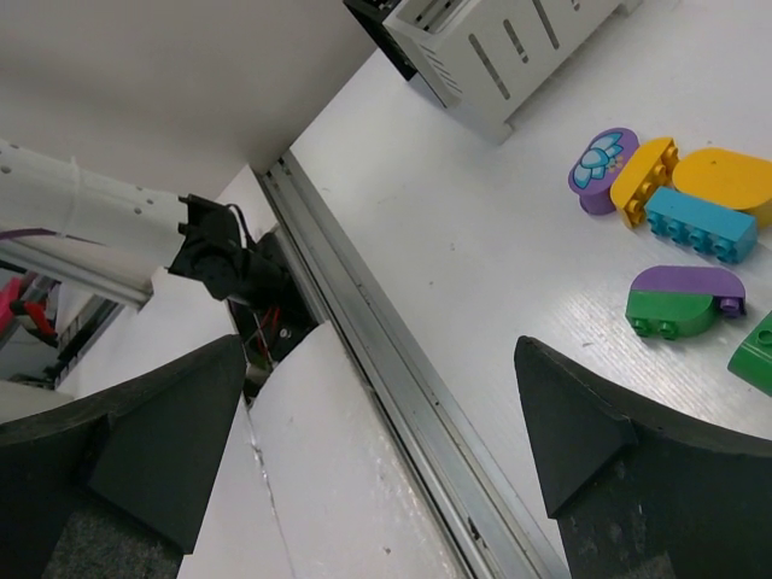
For reaching the yellow brick at pixel column 643, row 180, does the purple cap at pixel column 690, row 280 go up or down in the picture? Answer in JSON.
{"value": "up"}
For avoiding the teal block at pixel column 700, row 226, which lateral direction is correct for the gripper? Answer in JSON.
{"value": "left"}
Would you say the yellow brick at pixel column 643, row 180 is to the left of my fingertips? Answer in JSON.
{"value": false}
left or right: gripper position relative to the purple cap at pixel column 690, row 280 in the image? Answer in JSON.
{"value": "left"}
